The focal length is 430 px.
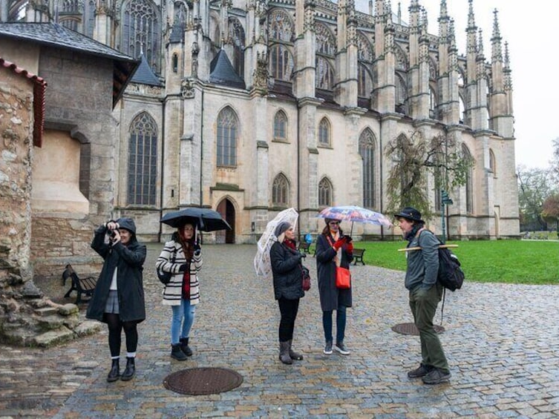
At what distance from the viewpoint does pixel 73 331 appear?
20.9 ft

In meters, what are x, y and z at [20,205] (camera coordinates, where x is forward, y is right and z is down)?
(7.39, -4.37, -0.06)

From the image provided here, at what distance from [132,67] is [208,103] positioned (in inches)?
743

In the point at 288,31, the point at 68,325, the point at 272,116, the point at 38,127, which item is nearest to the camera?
the point at 68,325

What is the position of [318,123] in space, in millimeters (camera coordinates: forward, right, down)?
(35483, 3266, -7119)

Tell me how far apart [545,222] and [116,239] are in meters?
85.9

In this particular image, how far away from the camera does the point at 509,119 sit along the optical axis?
47.3m

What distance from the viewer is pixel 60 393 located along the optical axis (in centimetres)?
426

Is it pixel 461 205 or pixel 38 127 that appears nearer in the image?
pixel 38 127

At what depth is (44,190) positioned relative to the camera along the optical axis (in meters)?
11.4

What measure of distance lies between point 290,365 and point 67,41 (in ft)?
35.3

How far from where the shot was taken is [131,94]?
2998 centimetres

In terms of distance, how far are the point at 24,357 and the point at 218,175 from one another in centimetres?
2643

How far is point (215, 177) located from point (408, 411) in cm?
2834

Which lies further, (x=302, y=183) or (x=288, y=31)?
(x=288, y=31)

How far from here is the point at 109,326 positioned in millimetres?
4703

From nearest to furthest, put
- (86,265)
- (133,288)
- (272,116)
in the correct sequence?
1. (133,288)
2. (86,265)
3. (272,116)

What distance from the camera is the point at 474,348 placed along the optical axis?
573 cm

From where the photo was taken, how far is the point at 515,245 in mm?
26968

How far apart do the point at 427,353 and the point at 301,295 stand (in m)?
1.56

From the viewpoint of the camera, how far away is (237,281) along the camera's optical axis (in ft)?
39.5

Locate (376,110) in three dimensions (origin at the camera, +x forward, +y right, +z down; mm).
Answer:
(39602, 8951, -9214)

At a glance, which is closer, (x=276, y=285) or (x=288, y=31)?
(x=276, y=285)
